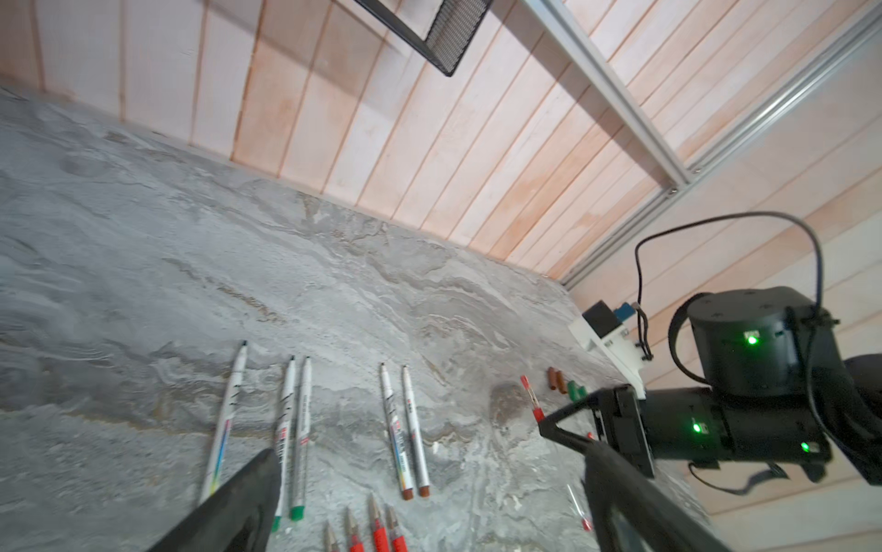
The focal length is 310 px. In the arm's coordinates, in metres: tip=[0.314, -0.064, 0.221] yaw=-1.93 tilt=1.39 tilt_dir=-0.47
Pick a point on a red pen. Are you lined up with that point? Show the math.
Red pen: pixel (381, 530)
Going straight down, the gripper lands: below the picture
Offset right in the picture ≈ 0.073 m
Offset up in the picture ≈ 0.035 m
Picture right, in the arm's axes = (cos(yaw), sin(yaw)) = (cos(-1.93), sin(-1.93)) = (-0.352, -0.936)
Picture up, in the arm's axes = (-sin(yaw), cos(yaw)) = (0.936, -0.352)
Move = offset right × picture right + offset up × picture up = 0.073 × (-0.352, -0.936) + 0.035 × (0.936, -0.352) = (0.007, -0.081) m
New position = tip + move = (0.314, -0.064) + (0.007, -0.081) = (0.321, -0.145) m
Distance to move = √(0.007² + (-0.081)²) = 0.081 m
Lined up (within 0.02 m)? 0.081 ≥ 0.02, so no
